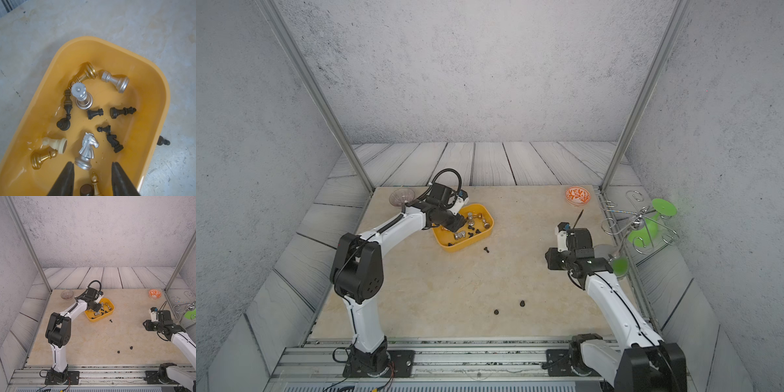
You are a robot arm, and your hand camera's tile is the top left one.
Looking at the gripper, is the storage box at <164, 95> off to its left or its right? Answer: right
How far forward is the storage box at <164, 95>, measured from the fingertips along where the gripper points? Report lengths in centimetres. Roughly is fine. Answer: 7
